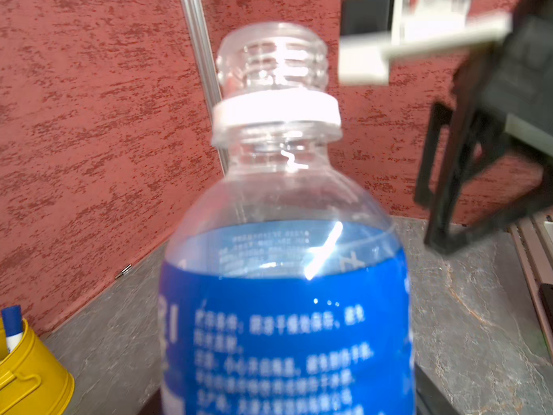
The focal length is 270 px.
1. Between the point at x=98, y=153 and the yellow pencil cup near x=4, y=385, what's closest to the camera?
yellow pencil cup near x=4, y=385
